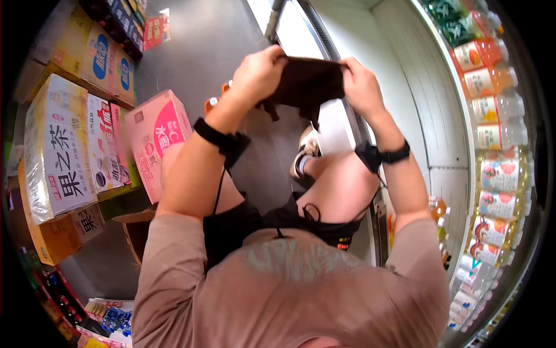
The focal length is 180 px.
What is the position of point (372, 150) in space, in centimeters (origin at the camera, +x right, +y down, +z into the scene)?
(18.8, -3.1, 31.3)

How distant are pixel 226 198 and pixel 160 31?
1171mm

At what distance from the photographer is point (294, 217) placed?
49.6 cm

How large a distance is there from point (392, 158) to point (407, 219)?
134 millimetres

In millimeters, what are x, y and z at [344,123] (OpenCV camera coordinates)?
(229, -143, 555)

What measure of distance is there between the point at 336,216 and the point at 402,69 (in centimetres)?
79.8

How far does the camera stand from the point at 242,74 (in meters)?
0.256

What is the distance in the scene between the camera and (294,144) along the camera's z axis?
0.907m

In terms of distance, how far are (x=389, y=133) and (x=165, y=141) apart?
70.4cm

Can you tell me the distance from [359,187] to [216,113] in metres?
0.369

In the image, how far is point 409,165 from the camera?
0.870 feet

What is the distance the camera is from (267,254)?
27.7 centimetres

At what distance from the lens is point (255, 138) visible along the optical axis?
894 mm

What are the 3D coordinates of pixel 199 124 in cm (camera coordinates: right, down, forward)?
(-12.1, -6.6, 25.9)

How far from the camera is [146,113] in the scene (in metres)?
0.555

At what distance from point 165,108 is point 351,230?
2.562ft

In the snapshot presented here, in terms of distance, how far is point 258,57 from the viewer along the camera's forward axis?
252 mm

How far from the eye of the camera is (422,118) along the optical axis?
2.153 feet
